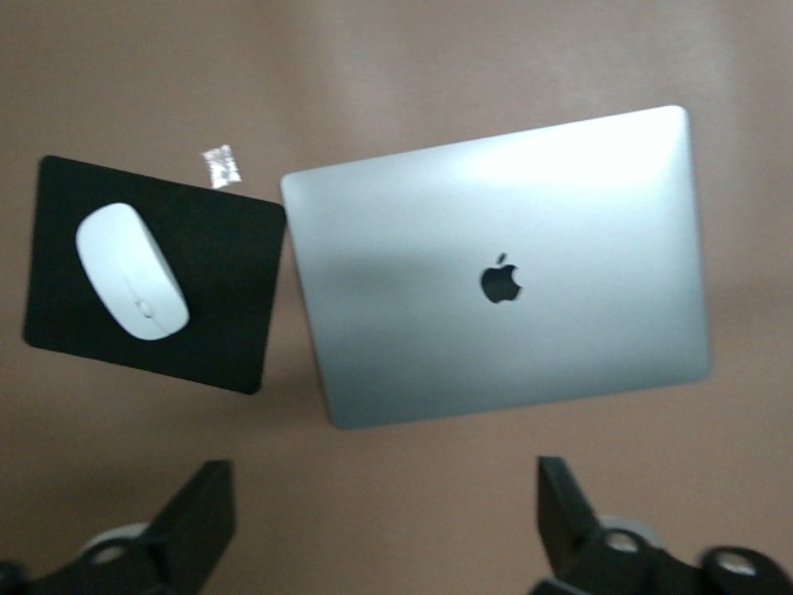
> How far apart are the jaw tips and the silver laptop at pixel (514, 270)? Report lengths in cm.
26.5
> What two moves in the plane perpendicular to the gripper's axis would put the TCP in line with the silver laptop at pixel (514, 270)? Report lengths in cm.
right: 8.1 / up: 4.0
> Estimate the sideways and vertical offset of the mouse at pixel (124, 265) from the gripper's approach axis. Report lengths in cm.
left: 22.0 / up: 4.4
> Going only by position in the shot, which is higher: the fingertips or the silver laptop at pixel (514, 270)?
the silver laptop at pixel (514, 270)
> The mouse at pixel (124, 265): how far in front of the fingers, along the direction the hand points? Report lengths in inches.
9.9
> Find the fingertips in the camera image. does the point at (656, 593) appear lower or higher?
lower
